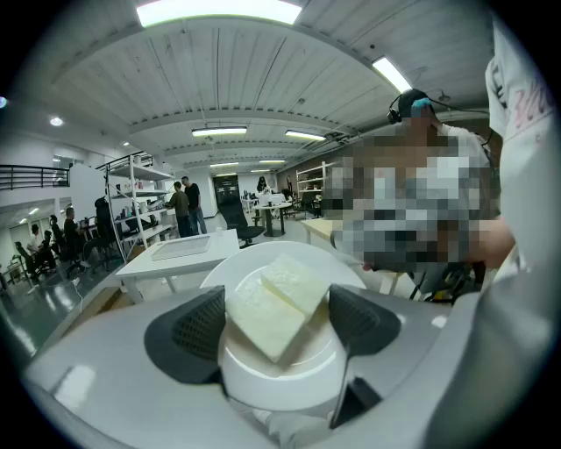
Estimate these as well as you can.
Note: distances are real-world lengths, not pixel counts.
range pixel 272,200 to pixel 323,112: 2.06m
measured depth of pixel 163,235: 1.95m
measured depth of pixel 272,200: 2.49m
